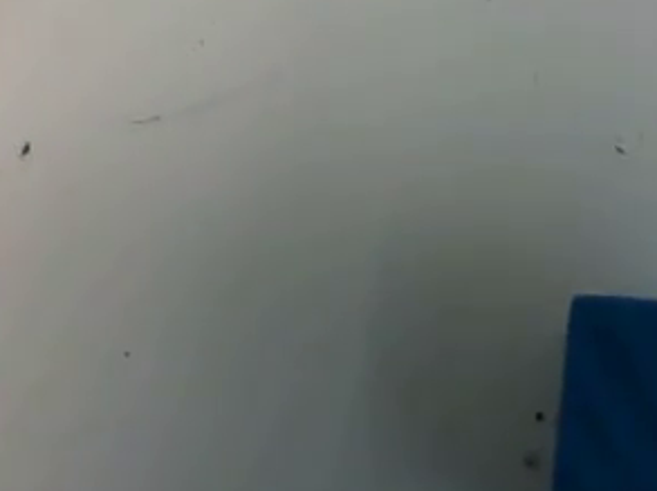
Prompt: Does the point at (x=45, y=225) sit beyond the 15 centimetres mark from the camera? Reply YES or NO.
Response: YES.

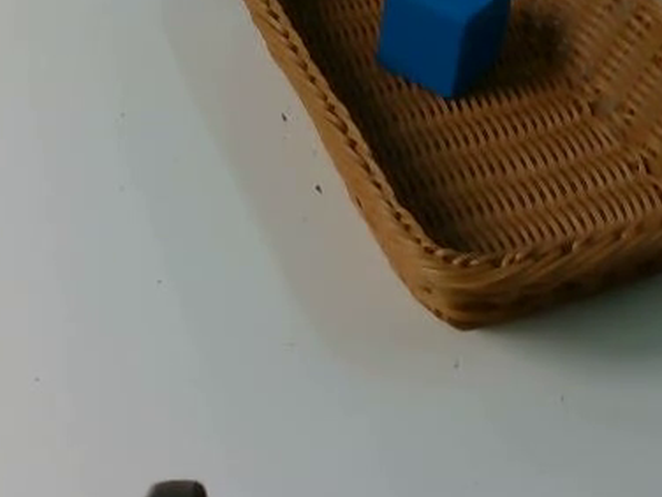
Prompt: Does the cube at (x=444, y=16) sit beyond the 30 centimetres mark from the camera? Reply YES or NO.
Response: YES.

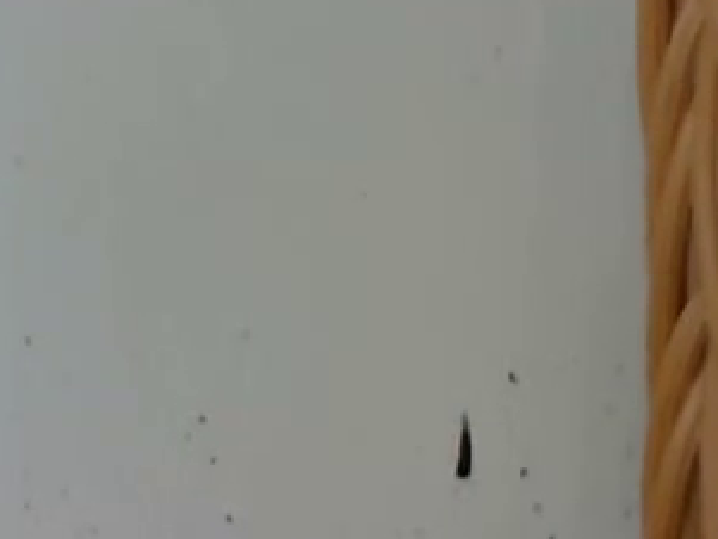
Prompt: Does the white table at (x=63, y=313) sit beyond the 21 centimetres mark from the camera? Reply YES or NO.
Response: NO.

